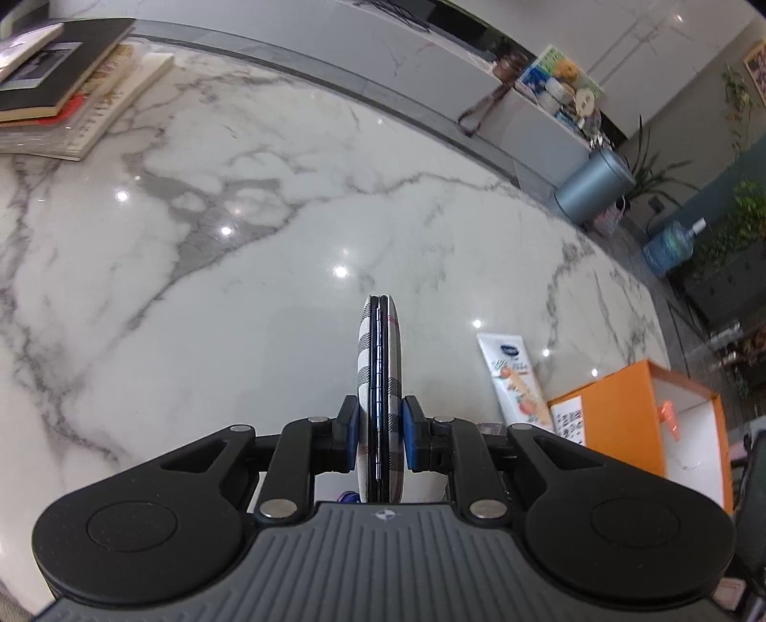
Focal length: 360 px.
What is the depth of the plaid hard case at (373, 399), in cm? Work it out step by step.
True span ≈ 1.7 cm
Opposite edges: (358, 399), (402, 399)
Span in the image = 402 - 358 = 44 px
Depth = focal length · true span / span in the image = 360 · 1.7 / 44 = 13.9 cm
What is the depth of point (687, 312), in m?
2.185
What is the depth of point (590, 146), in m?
1.446
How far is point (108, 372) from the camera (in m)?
0.160
